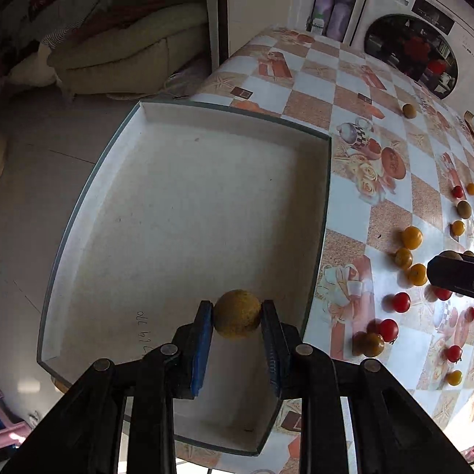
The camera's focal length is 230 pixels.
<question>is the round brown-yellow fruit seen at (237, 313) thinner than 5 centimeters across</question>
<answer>yes</answer>
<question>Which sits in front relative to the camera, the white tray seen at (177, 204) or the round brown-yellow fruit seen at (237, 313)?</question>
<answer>Looks like the round brown-yellow fruit.</answer>
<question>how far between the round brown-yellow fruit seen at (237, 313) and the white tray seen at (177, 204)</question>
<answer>Looks like 12.8 centimeters.</answer>
